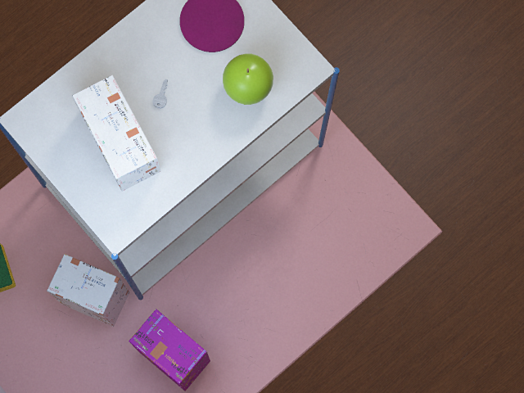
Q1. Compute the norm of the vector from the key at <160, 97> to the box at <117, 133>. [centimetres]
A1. 11 centimeters.

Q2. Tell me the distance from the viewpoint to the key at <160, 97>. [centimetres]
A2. 167 centimeters.

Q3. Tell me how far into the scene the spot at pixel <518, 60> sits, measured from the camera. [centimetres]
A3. 300 centimeters.

